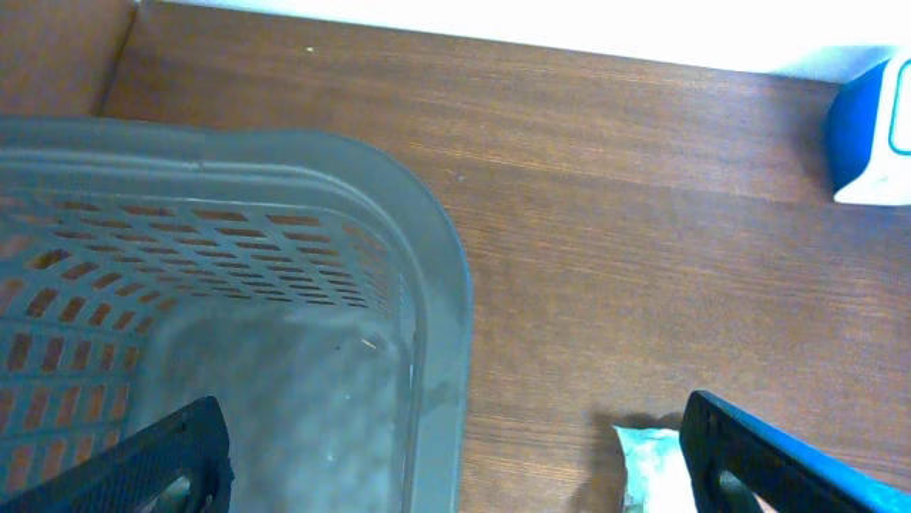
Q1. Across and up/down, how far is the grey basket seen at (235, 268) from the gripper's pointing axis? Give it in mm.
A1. 152 mm to the left and 74 mm down.

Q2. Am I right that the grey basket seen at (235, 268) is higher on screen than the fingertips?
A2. Yes.

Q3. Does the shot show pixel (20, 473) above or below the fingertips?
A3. Below.

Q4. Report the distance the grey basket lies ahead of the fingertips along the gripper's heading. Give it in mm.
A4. 210 mm.

